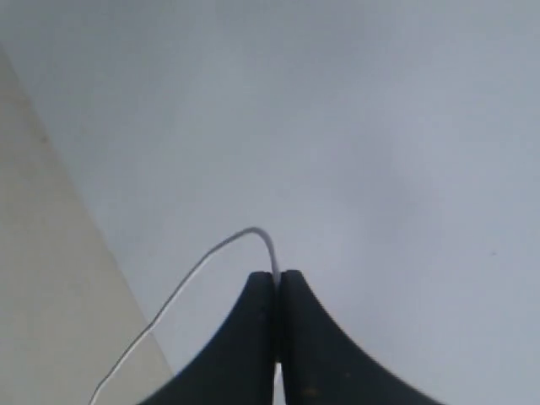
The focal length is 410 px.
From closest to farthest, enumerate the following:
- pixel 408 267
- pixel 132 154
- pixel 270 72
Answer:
pixel 408 267 → pixel 270 72 → pixel 132 154

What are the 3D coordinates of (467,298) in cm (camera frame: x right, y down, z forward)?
(22.1, 12.5, 46.6)

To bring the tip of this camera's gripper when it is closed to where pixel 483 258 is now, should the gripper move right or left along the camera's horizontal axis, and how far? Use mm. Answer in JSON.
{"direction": "right", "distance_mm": 233}

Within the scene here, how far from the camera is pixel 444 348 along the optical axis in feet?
1.563

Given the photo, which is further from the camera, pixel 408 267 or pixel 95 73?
pixel 95 73

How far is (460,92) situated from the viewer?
1.556 ft

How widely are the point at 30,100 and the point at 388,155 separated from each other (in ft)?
2.736

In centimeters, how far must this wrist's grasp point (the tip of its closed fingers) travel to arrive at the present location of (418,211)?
41.4

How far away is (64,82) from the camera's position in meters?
0.881

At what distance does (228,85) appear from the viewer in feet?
2.122

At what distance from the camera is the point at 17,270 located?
2.166 feet

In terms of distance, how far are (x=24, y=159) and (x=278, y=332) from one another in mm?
876

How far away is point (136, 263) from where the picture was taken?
75.4 centimetres

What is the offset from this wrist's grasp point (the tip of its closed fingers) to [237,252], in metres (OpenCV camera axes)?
(-0.049, 0.068, 0.510)

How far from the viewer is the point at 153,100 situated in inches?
28.95

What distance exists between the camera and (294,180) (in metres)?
0.580

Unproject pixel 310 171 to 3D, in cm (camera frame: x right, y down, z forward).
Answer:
(5.8, -1.9, 56.7)

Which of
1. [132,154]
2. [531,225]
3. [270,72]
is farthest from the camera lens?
[132,154]

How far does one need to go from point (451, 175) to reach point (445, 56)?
13.7 centimetres

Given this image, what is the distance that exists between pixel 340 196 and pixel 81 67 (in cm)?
61.7

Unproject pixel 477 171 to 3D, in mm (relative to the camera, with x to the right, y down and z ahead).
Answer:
(231, -16, 465)

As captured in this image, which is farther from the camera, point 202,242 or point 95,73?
point 95,73

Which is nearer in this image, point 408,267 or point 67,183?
point 408,267

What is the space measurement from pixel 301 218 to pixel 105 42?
539 millimetres

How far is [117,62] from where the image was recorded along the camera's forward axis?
0.788 meters

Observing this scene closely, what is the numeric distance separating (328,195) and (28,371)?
0.477 m

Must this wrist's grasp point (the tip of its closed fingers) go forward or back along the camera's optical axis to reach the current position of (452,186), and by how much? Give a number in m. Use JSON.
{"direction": "forward", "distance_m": 0.357}
